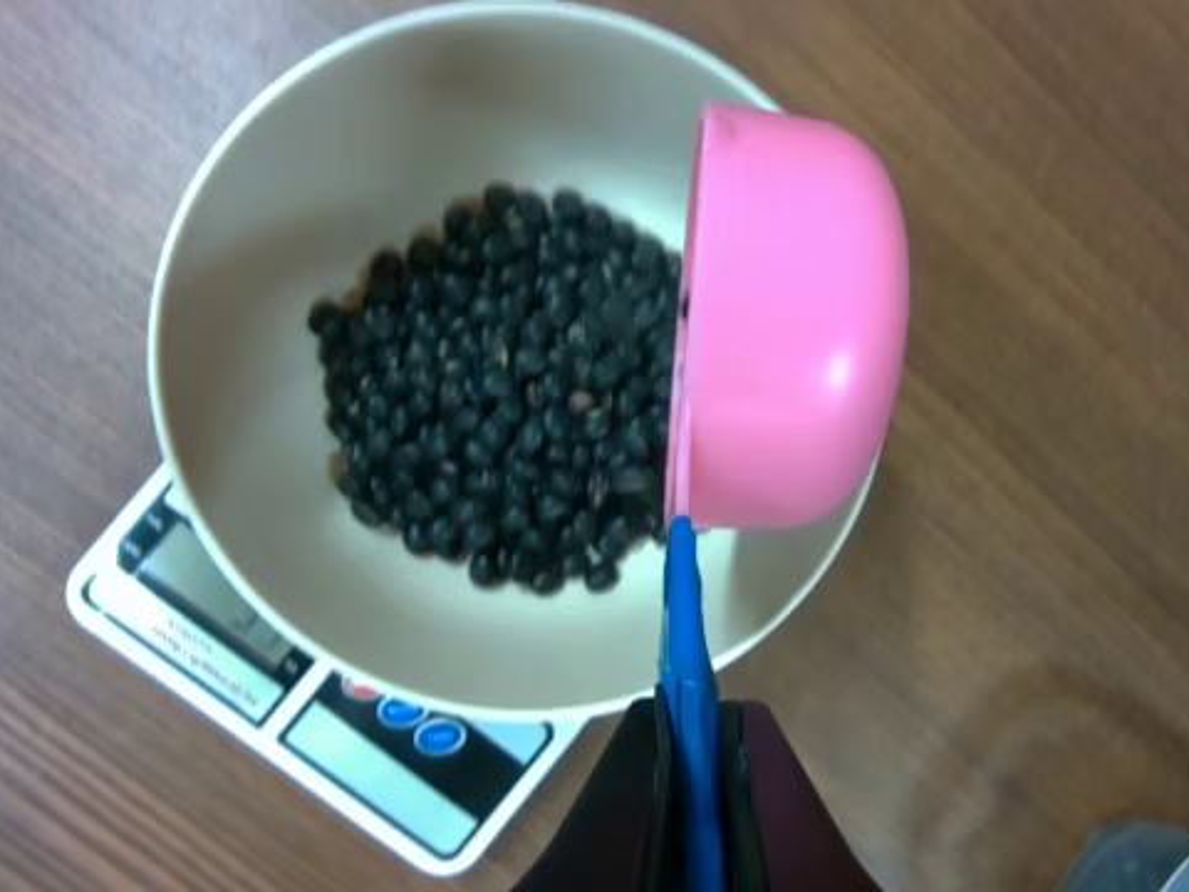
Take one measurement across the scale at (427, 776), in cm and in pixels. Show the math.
Real size ≈ 15.3 cm
Opposite edges: (92, 547), (520, 807)
Apparent size = √((520 − 92)² + (807 − 547)²) = 501 px
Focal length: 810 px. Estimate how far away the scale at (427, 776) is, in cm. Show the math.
Distance from the camera = focal length × real size / apparent size = 810 × 15.3 / 501 = 24.7 cm
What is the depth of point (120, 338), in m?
0.260
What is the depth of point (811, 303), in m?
0.114
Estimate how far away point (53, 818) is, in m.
0.248
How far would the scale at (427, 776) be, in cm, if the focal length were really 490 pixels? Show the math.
Distance from the camera = focal length × real size / apparent size = 490 × 15.3 / 501 = 15.0 cm
